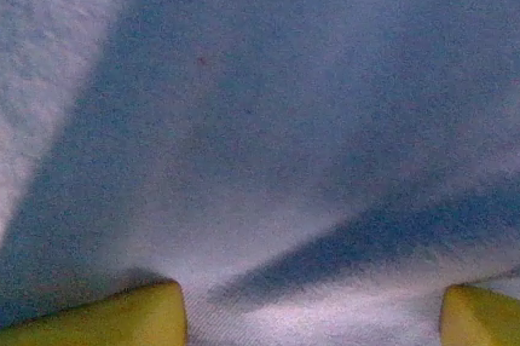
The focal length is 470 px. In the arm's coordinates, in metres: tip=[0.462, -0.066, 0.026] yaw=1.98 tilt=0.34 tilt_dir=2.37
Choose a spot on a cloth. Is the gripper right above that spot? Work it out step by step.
Cloth: at (321, 88)
Going straight down, the gripper lands at: (301, 292)
Offset right in the image ≈ 0.006 m
Offset up in the image ≈ 0.042 m
Image right, in the arm's axes = (cos(yaw), sin(yaw)) = (cos(1.98), sin(1.98)) = (-0.398, 0.917)
Image up, in the arm's axes = (-sin(yaw), cos(yaw)) = (-0.917, -0.398)
Move = offset right * image right + offset up * image up = 0.006 * (-0.398, 0.917) + 0.042 * (-0.917, -0.398) = (-0.041, -0.011) m
Target = tip + move = (0.462, -0.066) + (-0.041, -0.011) = (0.421, -0.077) m
Distance to move = sqrt((-0.041)^2 + (-0.011)^2) = 0.042 m
Lined up (within 0.02 m)? 0.042 >= 0.02, so no
